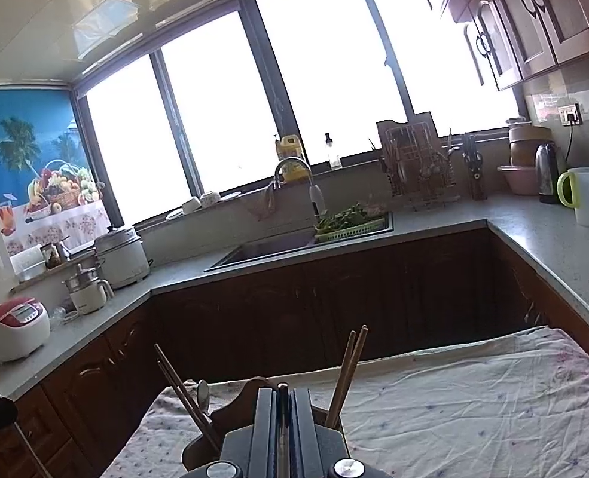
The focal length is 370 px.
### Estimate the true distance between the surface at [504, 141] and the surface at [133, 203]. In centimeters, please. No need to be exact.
That's roughly 226 cm.

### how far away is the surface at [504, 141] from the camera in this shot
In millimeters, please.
That's 1518 mm.

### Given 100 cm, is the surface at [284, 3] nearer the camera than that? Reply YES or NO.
NO

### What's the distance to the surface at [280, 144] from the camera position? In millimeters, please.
Roughly 1870 mm from the viewpoint.

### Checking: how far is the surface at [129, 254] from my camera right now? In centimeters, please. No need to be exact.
It's 184 cm away.

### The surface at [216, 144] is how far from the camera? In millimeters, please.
It's roughly 2150 mm from the lens.

